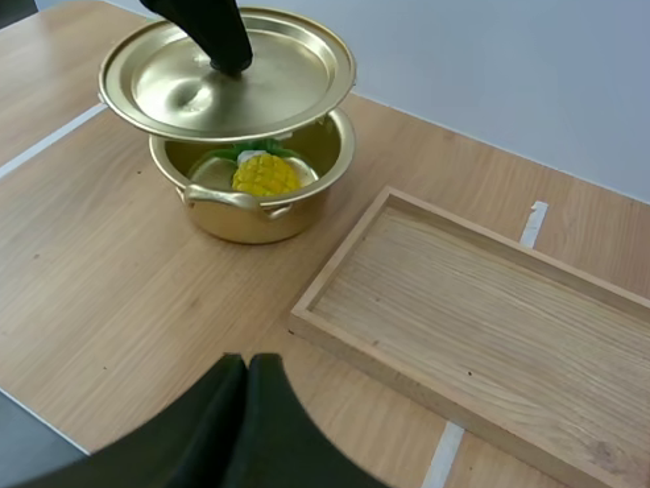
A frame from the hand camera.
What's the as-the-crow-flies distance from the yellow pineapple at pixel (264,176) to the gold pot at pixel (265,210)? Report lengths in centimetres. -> 4.1
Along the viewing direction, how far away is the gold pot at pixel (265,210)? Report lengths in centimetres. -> 36.9
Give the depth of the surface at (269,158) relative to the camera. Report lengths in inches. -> 16.2
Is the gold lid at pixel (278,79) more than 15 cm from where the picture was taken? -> yes
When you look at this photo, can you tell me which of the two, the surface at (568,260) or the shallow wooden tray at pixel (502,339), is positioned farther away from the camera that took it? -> surface at (568,260)
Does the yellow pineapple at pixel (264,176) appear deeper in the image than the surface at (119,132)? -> no
